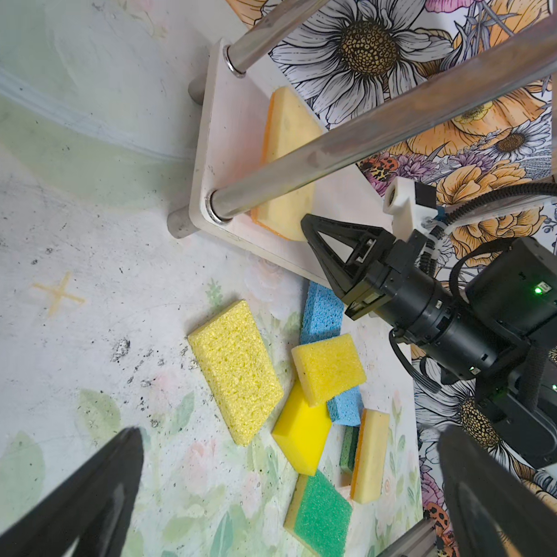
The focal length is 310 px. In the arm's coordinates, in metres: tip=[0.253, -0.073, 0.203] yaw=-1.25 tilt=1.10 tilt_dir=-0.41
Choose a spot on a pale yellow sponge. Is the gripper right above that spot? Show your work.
Pale yellow sponge: pixel (292, 126)
Spot straight below the gripper: (60, 397)
Offset right in the image ~ 0.113 m
Offset up in the image ~ 0.219 m
Image right, in the arm's axes = (cos(yaw), sin(yaw)) = (cos(-1.25), sin(-1.25)) = (0.315, -0.949)
Image up, in the arm's axes = (-sin(yaw), cos(yaw)) = (0.949, 0.315)
Move = offset right * image right + offset up * image up = 0.113 * (0.315, -0.949) + 0.219 * (0.949, 0.315) = (0.243, -0.038) m
New position = tip + move = (0.253, -0.073) + (0.243, -0.038) = (0.496, -0.111) m
Length of the move = sqrt(0.243**2 + (-0.038)**2) = 0.246 m
Lined up (within 0.02 m)? 0.246 >= 0.02, so no
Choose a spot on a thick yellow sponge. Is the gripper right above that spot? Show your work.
Thick yellow sponge: pixel (227, 343)
Spot straight below the gripper: (60, 397)
Offset right in the image ~ 0.134 m
Offset up in the image ~ 0.039 m
Image right, in the arm's axes = (cos(yaw), sin(yaw)) = (cos(-1.25), sin(-1.25)) = (0.315, -0.949)
Image up, in the arm's axes = (-sin(yaw), cos(yaw)) = (0.949, 0.315)
Move = offset right * image right + offset up * image up = 0.134 * (0.315, -0.949) + 0.039 * (0.949, 0.315) = (0.079, -0.115) m
New position = tip + move = (0.253, -0.073) + (0.079, -0.115) = (0.332, -0.188) m
Length of the move = sqrt(0.079**2 + (-0.115)**2) = 0.140 m
Lined up (within 0.02 m)? 0.140 >= 0.02, so no
